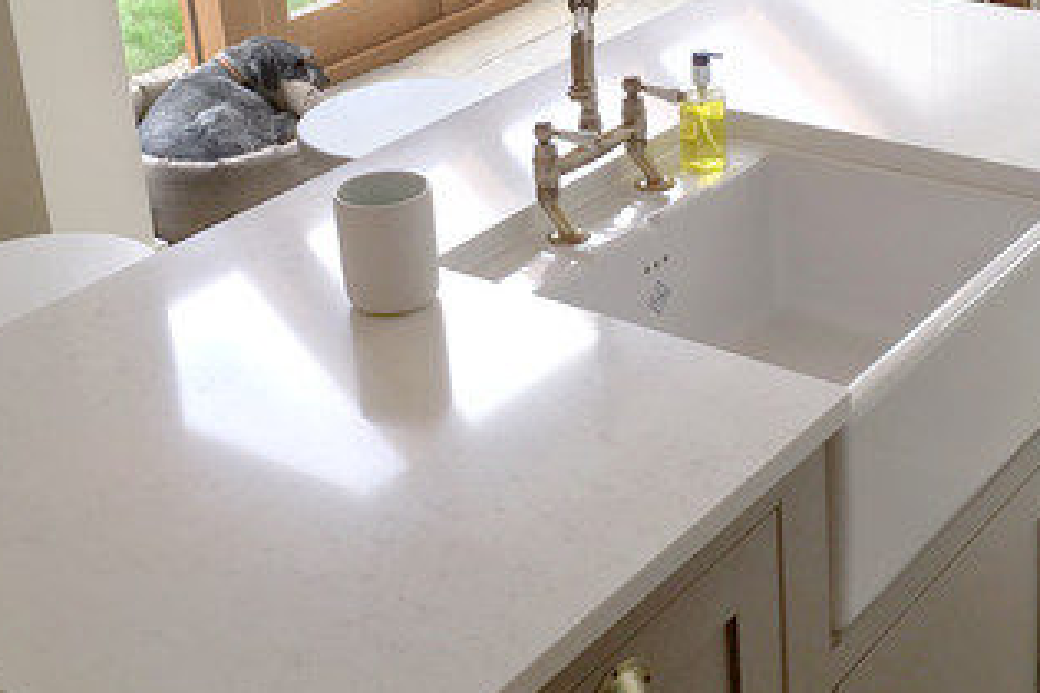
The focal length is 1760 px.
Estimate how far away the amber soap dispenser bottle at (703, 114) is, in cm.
233.2
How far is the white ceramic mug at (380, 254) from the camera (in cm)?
189.2
